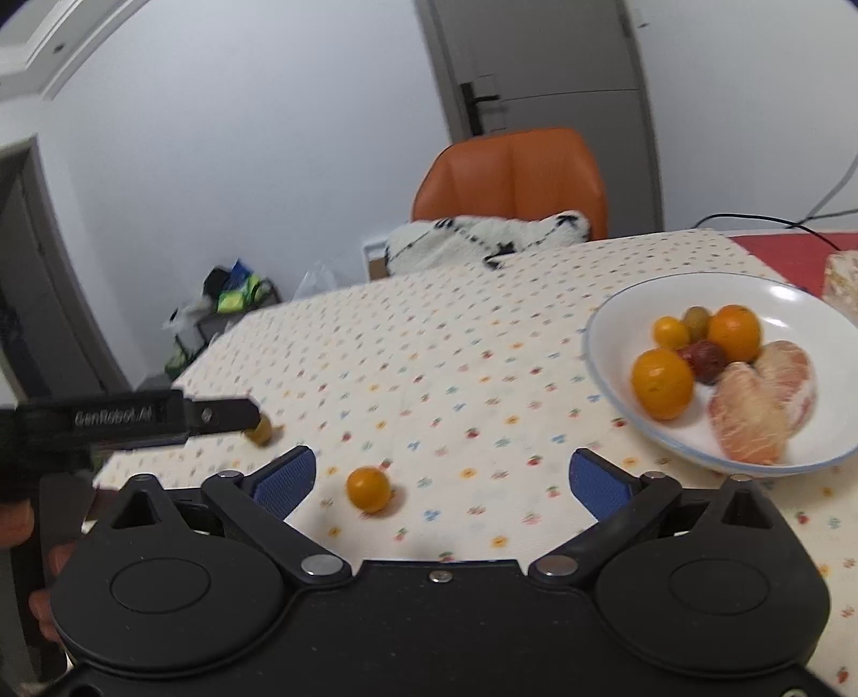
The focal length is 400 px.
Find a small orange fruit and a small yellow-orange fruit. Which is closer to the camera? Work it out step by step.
Small orange fruit: pixel (369, 489), depth ≈ 19.2 cm
Small yellow-orange fruit: pixel (672, 333), depth ≈ 23.7 cm
Compare the depths: 19.2 < 23.7
Closer: small orange fruit
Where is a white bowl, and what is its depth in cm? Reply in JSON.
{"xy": [612, 322], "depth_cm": 24.9}
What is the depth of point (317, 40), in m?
1.256
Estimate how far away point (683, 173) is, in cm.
120.9
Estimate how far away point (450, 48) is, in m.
1.260
